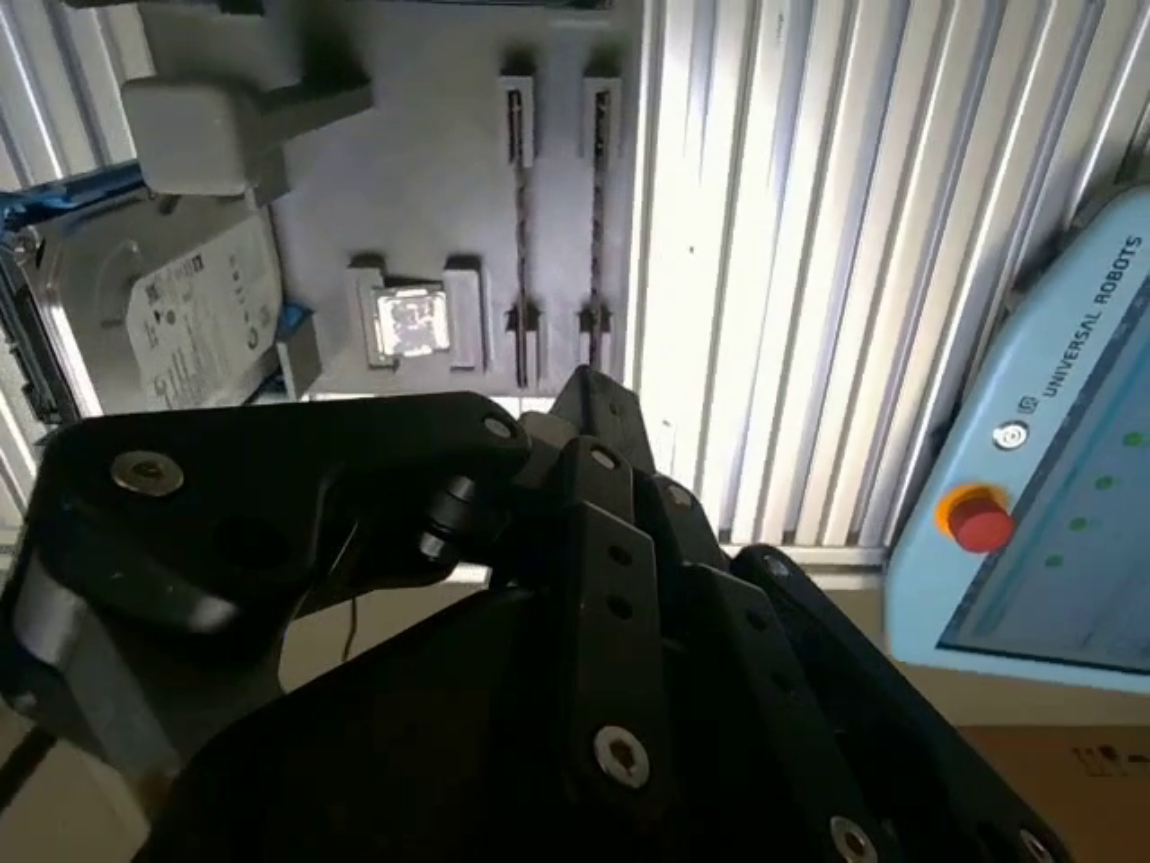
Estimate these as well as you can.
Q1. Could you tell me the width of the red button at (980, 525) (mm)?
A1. 32 mm

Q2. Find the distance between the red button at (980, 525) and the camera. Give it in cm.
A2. 36.4 cm

